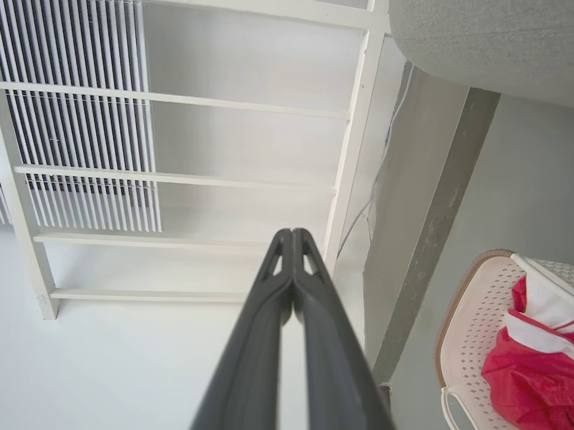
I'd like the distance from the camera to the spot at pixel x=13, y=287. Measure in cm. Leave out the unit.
91.0
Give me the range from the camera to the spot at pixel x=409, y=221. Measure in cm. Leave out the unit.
78.1
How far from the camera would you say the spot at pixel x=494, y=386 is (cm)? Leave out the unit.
46.9
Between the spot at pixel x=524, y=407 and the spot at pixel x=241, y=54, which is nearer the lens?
spot at pixel x=524, y=407
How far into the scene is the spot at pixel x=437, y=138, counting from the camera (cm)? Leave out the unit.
68.0
